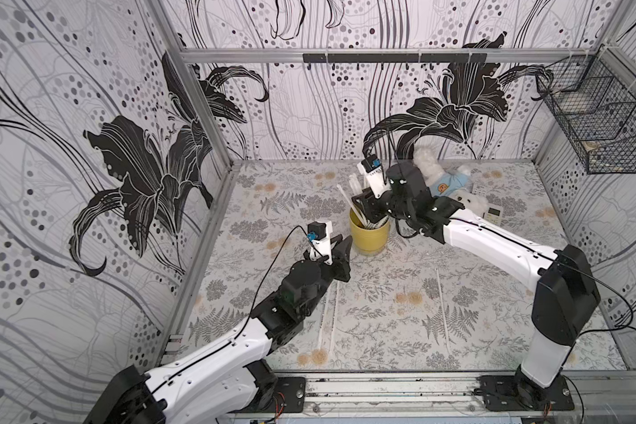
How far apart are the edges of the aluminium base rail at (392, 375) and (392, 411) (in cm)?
7.2
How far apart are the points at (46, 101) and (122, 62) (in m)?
0.221
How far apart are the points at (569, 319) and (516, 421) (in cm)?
41.7
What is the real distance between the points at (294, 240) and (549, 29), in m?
0.954
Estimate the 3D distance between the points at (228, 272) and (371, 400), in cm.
52.4
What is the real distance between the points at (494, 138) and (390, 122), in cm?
39.7
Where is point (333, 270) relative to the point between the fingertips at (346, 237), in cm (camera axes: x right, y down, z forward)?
-2.4, 5.7, -9.4
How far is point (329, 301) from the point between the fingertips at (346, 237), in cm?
22.6
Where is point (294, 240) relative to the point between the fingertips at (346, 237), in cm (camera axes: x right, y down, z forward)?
-17.8, 4.2, 24.0
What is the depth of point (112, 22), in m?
0.709
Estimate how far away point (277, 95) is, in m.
1.064
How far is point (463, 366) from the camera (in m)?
0.796
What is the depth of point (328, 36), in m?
0.918
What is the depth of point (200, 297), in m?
0.918
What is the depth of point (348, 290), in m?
0.920
